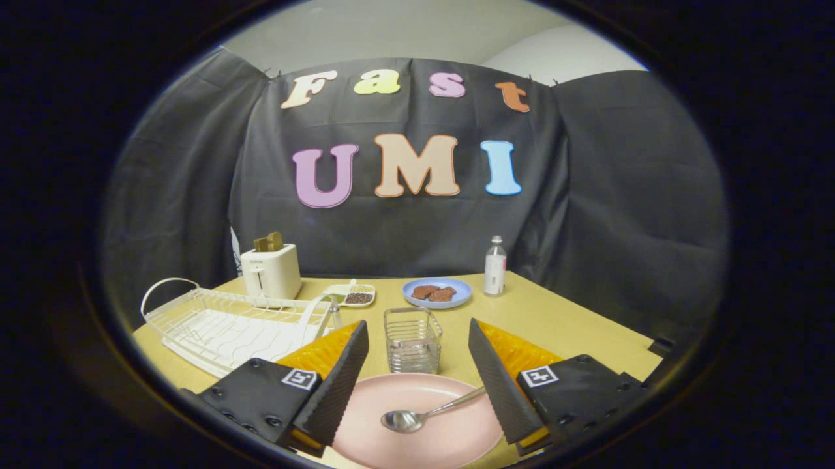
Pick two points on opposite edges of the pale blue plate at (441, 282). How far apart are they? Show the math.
Actual span ≈ 20.7 cm
Edges: (402, 293), (471, 293)
Apparent span = 471 - 402 = 69 px
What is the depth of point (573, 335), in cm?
32.7
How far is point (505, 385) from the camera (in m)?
0.066
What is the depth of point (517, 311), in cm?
50.4
